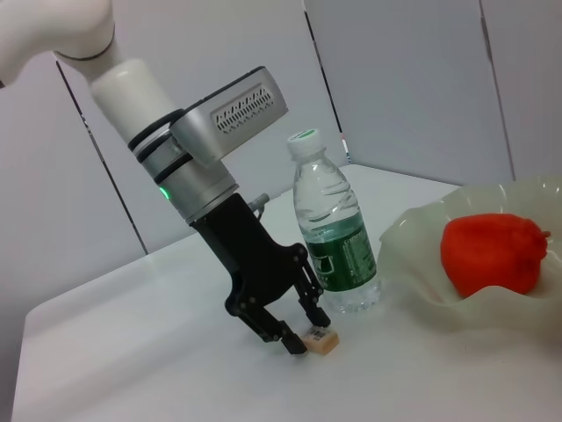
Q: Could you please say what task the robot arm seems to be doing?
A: Picking up or placing a small block
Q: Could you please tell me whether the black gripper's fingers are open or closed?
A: Partly open, around a small block
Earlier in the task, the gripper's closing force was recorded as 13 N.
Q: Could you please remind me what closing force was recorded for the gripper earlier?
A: The recorded closing force was 13 N.
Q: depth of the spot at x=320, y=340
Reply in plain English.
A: From the viewpoint of this photo, the spot at x=320, y=340 is 18.5 in away.
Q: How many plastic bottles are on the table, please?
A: One bottle
